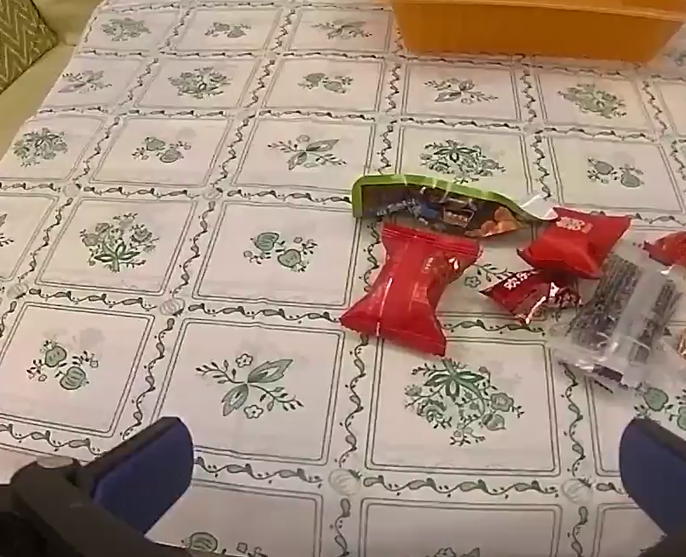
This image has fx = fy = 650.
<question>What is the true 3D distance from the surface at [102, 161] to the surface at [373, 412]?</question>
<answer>approximately 26.3 cm</answer>
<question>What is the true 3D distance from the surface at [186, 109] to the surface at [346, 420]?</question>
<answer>approximately 27.6 cm</answer>
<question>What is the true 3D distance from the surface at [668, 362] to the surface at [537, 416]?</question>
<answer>approximately 7.7 cm</answer>
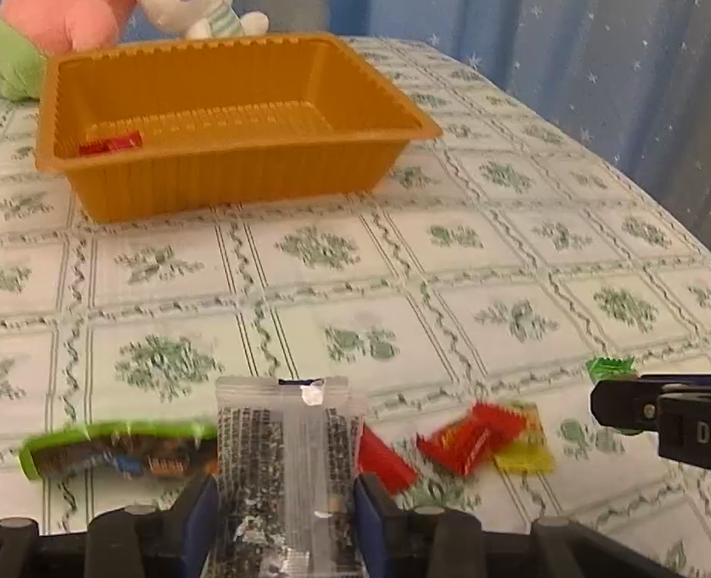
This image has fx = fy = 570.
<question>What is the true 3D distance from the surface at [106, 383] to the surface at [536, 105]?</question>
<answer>approximately 94.4 cm</answer>
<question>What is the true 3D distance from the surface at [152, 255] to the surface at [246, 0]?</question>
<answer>approximately 61.9 cm</answer>
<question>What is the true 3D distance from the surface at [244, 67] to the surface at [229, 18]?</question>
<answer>approximately 14.4 cm</answer>
